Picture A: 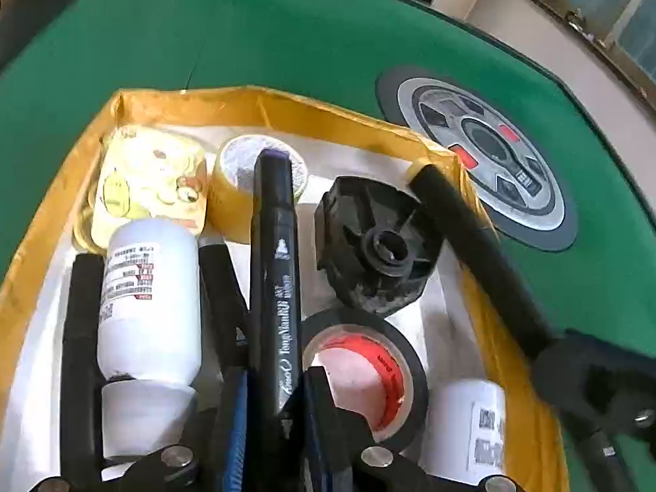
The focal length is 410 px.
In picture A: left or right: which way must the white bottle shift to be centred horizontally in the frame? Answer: Right.
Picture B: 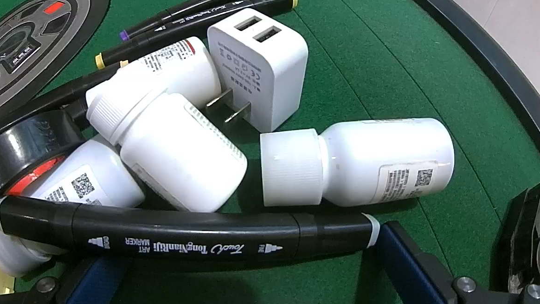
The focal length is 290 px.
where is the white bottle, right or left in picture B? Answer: Right.
